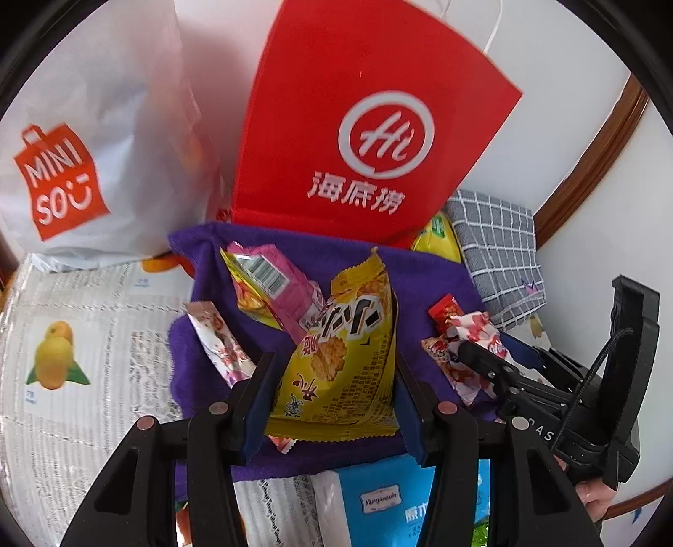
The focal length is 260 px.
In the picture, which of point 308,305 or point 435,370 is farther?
point 435,370

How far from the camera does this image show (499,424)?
0.067m

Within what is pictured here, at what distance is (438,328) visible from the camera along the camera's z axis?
0.283 meters

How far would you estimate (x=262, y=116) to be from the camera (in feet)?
0.491

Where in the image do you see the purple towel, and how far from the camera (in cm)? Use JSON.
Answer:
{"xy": [420, 269], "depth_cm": 31.4}

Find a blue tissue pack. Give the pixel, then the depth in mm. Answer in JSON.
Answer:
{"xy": [395, 500], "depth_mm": 118}

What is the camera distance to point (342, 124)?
6.58 inches

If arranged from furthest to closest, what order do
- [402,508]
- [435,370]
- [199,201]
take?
[435,370]
[199,201]
[402,508]

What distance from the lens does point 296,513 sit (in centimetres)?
14.0

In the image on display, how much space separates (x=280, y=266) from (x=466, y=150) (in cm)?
20.8

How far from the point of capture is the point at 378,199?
24.0 centimetres

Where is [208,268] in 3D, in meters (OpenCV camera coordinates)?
(-0.102, -0.020, 0.197)

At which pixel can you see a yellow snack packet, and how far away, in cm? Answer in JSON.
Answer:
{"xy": [345, 358], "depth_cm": 8.9}

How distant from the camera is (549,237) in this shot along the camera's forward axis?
0.493 m

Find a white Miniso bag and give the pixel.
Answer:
(84,139)

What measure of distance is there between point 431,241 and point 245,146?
262mm

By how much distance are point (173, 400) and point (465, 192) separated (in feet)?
1.504

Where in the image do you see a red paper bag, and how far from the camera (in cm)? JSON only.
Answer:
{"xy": [370, 118], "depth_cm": 16.4}

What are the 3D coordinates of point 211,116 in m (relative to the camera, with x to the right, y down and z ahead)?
(-0.137, -0.200, 0.221)

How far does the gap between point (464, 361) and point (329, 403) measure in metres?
0.130

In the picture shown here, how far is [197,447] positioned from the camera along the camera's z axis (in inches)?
2.15

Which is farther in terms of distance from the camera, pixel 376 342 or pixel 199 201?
pixel 199 201

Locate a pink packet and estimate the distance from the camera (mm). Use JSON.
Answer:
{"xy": [277, 286], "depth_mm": 166}
